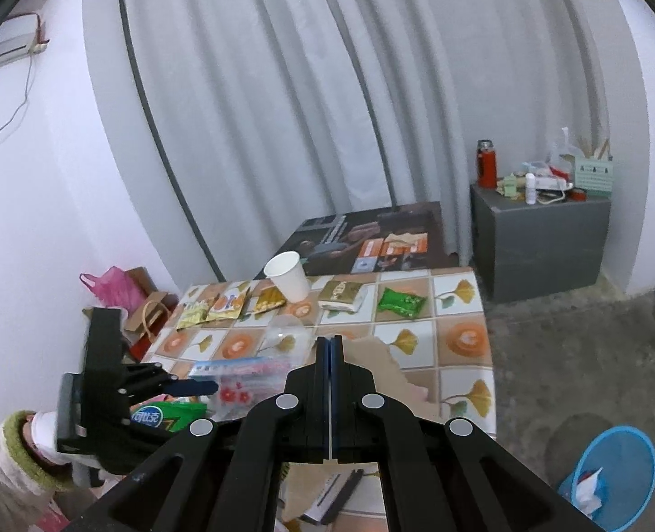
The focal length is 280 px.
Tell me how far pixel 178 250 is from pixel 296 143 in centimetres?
79.7

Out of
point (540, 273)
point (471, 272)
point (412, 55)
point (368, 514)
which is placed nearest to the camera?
point (368, 514)

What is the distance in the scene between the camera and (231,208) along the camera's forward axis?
50.13 inches

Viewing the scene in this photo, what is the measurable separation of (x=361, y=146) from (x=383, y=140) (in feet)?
0.280

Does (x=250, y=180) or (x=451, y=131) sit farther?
(x=250, y=180)

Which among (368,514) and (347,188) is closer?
(368,514)

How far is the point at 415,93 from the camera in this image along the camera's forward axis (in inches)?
31.65

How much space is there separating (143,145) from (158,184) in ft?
0.745

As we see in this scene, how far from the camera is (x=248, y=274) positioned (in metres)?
1.482

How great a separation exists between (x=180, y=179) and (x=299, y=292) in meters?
1.084

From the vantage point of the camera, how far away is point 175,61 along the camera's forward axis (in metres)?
0.901

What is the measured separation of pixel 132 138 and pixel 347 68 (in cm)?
103.0

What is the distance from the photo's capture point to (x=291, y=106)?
3.167 ft

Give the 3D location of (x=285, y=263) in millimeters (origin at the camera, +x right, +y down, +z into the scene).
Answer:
(-82, -5, 543)

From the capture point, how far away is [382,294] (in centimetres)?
49.1

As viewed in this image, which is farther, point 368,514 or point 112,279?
point 112,279

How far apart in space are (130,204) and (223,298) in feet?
2.784

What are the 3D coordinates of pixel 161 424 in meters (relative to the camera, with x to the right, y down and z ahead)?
(-0.236, 0.220, 0.299)

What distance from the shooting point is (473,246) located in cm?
114.2

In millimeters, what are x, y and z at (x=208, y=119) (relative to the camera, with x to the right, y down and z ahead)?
(-510, -636, 1011)

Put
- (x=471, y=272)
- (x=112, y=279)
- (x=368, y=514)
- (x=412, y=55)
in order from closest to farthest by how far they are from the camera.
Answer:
(x=368, y=514)
(x=471, y=272)
(x=412, y=55)
(x=112, y=279)

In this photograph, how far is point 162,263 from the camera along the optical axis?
1.190 meters

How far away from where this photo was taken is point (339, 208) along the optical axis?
114.9cm
